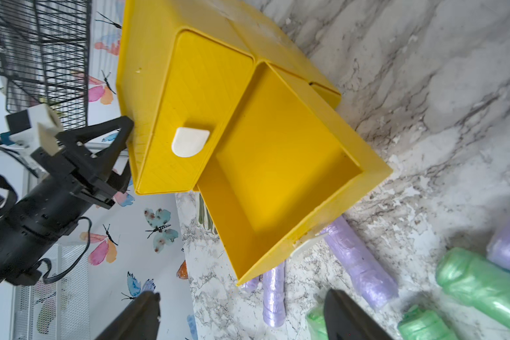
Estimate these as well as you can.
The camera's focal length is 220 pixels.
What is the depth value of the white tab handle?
Approx. 22.6 cm.
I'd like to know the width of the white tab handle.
Approx. 3.3 cm.
